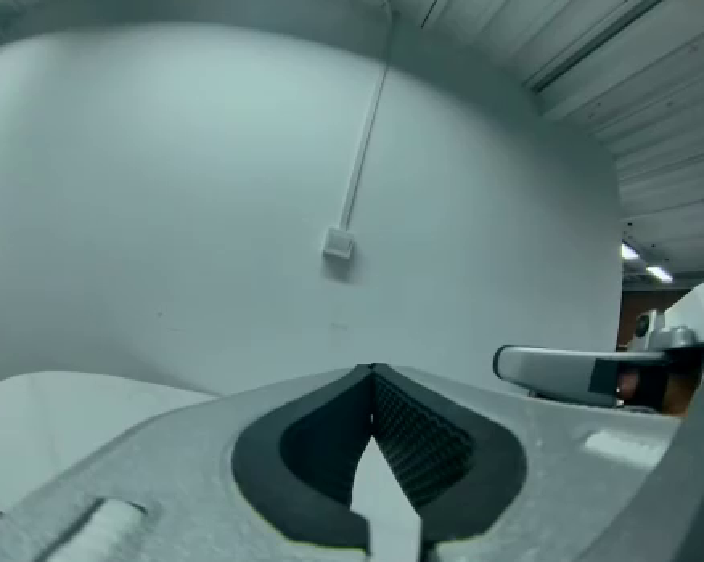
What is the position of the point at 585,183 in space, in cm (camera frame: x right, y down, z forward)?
(152.0, -59.3, 108.1)

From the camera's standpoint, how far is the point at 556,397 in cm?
10.4

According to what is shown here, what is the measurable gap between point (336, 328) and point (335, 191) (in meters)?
0.463

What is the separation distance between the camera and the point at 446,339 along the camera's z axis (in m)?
0.887

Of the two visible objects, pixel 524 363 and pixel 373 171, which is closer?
pixel 524 363

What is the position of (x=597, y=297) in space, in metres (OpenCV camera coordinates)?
(1.526, 0.162, 1.103)

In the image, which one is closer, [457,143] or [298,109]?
[298,109]

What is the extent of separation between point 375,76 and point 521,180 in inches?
33.74

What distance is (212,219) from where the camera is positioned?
0.725 metres

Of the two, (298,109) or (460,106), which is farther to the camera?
(460,106)

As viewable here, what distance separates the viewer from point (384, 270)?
2.739 ft

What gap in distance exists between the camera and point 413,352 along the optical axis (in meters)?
0.862

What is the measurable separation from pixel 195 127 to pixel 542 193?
1601 millimetres

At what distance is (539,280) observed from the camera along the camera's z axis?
984 mm

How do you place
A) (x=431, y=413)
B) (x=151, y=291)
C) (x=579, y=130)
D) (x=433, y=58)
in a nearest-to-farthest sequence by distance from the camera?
(x=431, y=413), (x=151, y=291), (x=433, y=58), (x=579, y=130)

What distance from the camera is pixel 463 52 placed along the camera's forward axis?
89.3 cm

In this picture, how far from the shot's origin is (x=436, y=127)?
861mm

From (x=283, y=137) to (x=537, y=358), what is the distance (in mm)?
911

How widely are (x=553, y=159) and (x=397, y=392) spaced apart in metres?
1.640

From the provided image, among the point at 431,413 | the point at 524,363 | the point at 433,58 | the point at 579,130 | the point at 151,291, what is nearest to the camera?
the point at 431,413

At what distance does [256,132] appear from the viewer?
73.5cm

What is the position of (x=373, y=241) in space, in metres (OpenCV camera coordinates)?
(0.074, -0.136, 0.824)

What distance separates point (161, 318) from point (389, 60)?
4.495 ft
